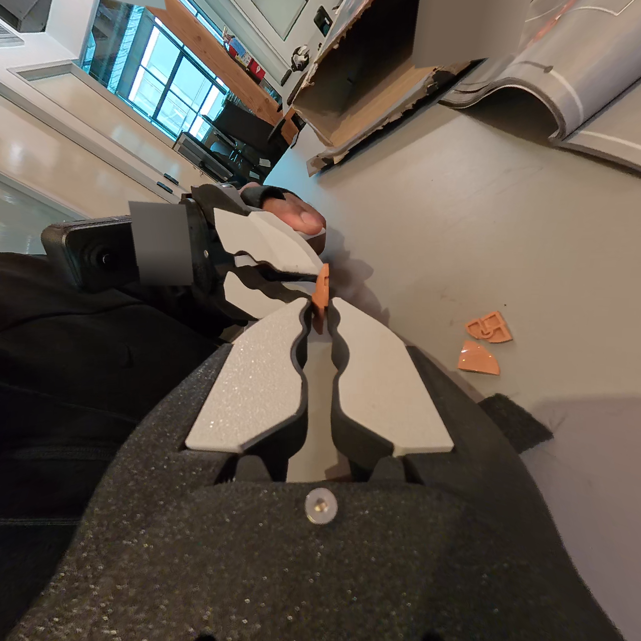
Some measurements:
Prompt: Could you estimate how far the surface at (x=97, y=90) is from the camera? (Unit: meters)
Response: 3.05 metres

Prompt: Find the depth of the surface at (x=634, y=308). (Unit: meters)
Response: 0.10 metres

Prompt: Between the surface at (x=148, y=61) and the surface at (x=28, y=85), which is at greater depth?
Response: The surface at (x=148, y=61)

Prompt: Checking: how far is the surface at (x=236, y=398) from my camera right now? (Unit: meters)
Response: 0.07 metres

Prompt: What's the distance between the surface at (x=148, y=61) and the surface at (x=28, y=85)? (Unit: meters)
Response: 2.17 metres

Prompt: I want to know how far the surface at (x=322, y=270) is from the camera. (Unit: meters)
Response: 0.14 metres

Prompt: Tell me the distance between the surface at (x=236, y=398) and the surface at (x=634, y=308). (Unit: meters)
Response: 0.14 metres

